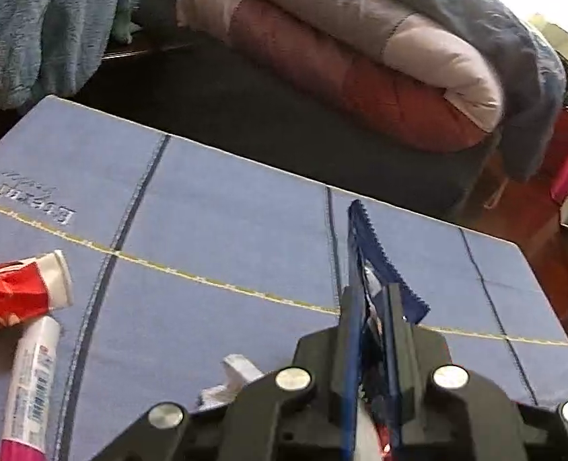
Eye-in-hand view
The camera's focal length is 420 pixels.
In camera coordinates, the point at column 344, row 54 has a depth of 53.2 cm.
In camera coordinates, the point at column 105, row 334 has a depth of 22.2 cm.
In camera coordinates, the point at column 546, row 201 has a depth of 206.7 cm.
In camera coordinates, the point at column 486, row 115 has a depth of 44.3 cm.
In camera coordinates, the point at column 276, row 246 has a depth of 32.7 cm.
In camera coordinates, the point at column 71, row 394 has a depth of 18.8 cm.
